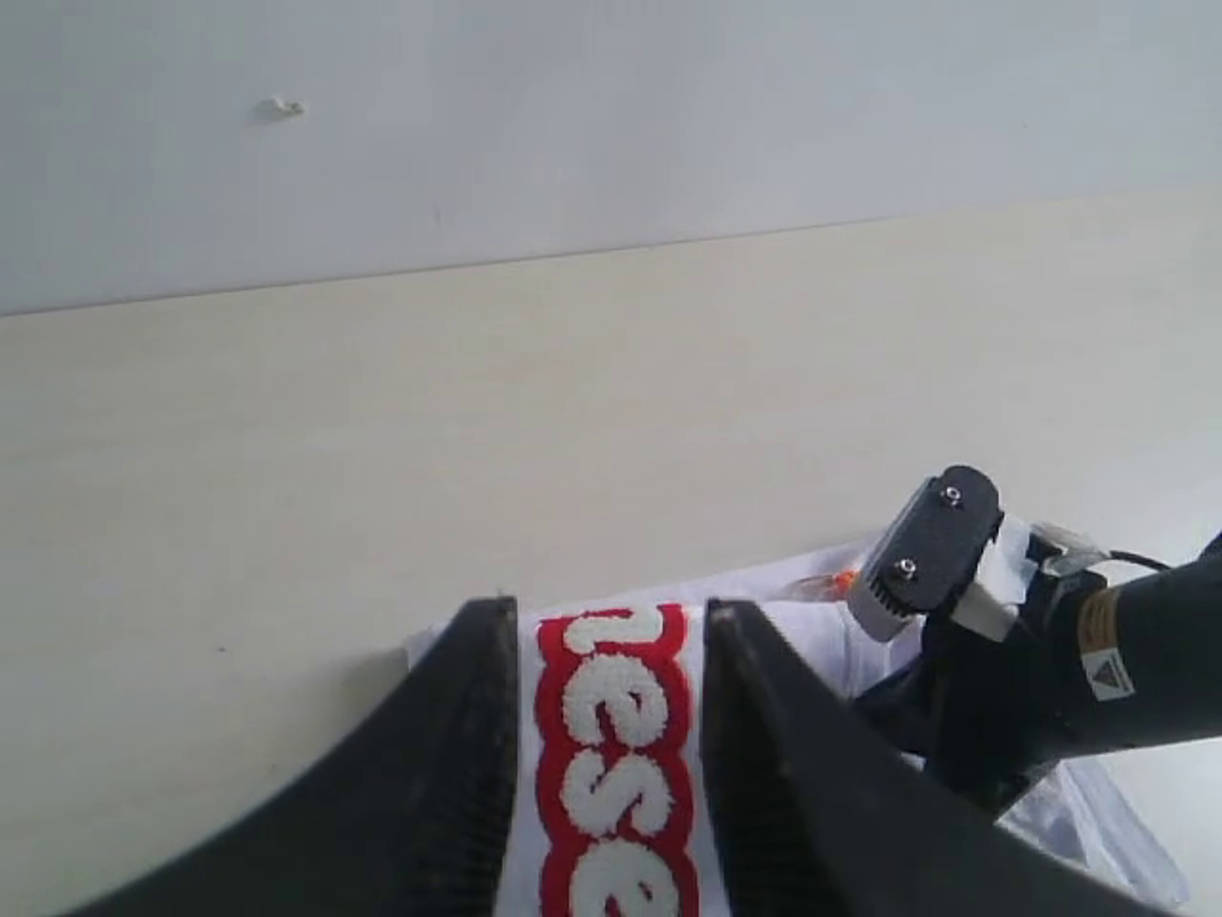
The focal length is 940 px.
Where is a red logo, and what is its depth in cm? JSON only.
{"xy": [613, 702], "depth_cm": 41.8}
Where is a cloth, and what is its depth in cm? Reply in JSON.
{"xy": [613, 826], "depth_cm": 39.1}
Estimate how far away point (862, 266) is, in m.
0.725
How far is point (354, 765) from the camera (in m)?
0.078
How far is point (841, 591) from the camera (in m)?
0.505
